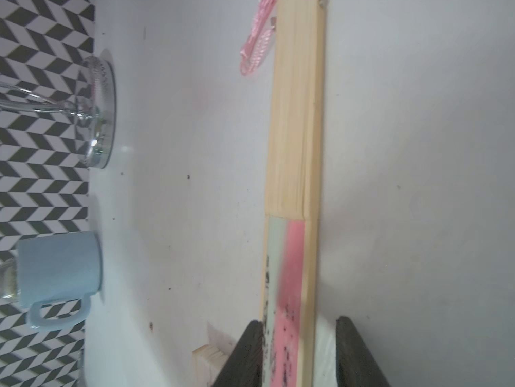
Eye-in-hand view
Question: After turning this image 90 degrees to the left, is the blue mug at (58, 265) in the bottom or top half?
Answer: bottom

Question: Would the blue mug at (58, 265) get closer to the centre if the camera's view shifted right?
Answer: no

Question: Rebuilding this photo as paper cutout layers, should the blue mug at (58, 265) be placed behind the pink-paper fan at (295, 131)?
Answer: yes

